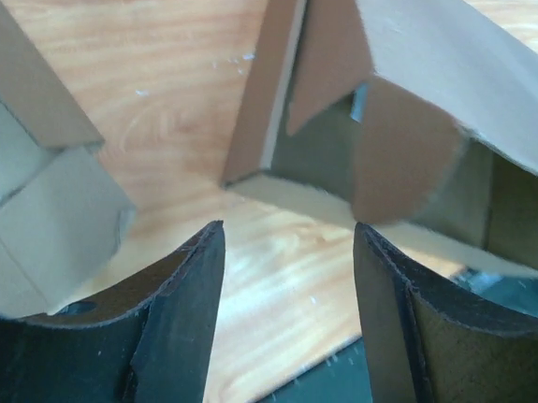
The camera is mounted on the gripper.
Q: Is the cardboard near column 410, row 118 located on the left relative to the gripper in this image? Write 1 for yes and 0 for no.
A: 0
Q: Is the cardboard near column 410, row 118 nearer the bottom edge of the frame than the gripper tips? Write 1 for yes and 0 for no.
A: 0
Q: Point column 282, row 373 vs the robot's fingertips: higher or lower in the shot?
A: lower
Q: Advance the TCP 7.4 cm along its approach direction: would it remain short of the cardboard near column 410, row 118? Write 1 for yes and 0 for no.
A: 0
